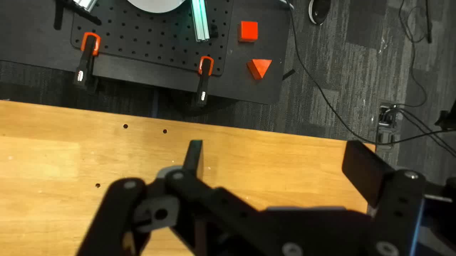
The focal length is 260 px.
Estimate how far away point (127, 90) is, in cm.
123.0
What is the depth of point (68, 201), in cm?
52.3
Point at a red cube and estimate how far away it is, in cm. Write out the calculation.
Location: (248, 31)
Endpoints: (248, 21), (248, 42)
Apparent size = 42 - 21 = 21 px
Physical size ~ 4.4 cm
Depth = focal length * physical size / apparent size = 260 * 4.4 / 21 = 54.5 cm
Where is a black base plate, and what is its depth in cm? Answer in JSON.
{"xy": [149, 39], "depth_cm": 53.0}
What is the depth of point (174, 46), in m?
0.542
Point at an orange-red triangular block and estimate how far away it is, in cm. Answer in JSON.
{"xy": [260, 67], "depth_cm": 56.7}
